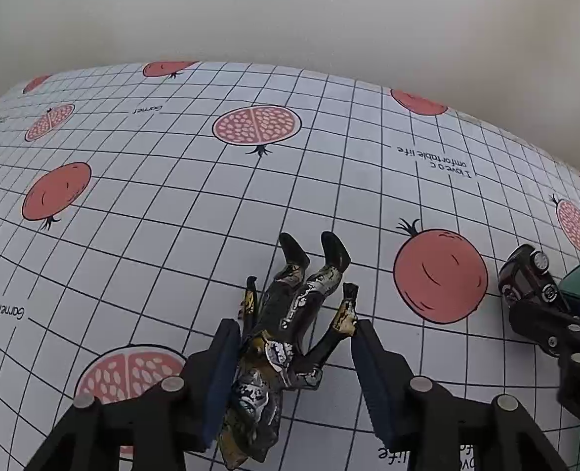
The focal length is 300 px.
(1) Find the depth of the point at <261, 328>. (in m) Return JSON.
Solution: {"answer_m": 0.109}
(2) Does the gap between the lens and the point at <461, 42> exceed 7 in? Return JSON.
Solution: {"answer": true}
